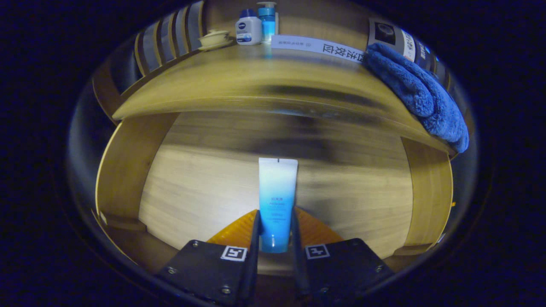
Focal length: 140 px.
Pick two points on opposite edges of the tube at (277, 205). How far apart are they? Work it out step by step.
Real size ≈ 3.5 cm
Endpoints: (259, 205), (293, 205)
Size in the image = 293 − 259 = 34 px
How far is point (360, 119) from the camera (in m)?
0.081
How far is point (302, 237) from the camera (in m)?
0.083
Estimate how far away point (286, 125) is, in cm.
21.3
